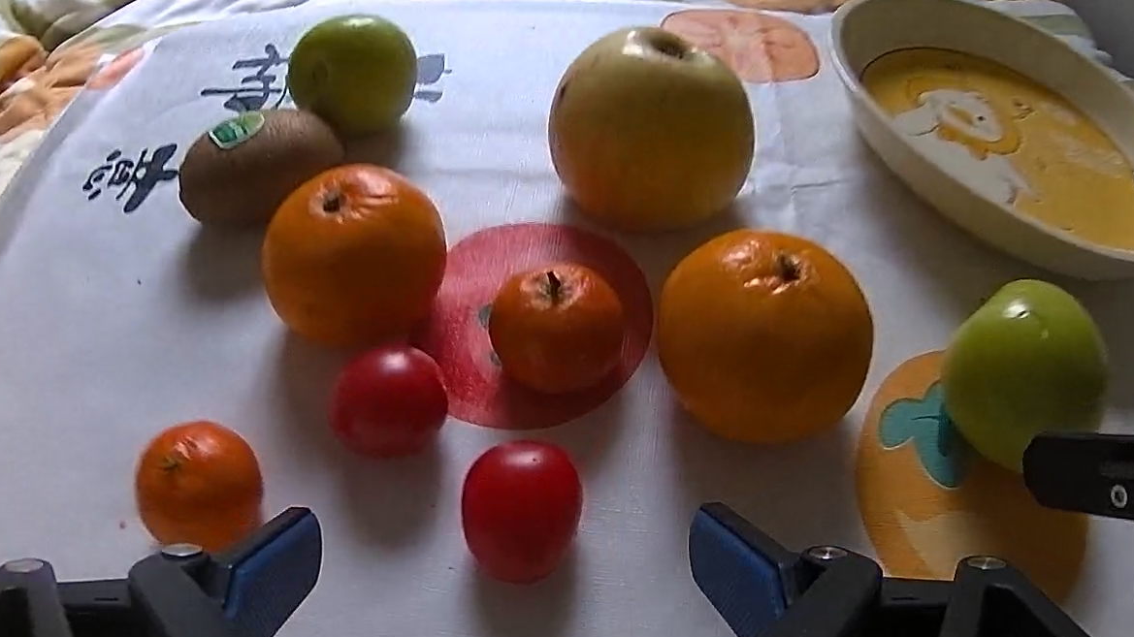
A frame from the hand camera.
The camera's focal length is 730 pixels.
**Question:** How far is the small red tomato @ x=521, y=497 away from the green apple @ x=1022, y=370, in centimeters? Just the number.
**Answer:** 13.6

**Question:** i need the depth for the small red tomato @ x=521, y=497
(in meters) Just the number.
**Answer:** 0.166

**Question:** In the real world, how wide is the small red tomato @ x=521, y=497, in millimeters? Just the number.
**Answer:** 28

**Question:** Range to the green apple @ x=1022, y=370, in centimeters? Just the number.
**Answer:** 15.6

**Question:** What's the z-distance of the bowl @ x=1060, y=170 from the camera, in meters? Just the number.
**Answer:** 0.251

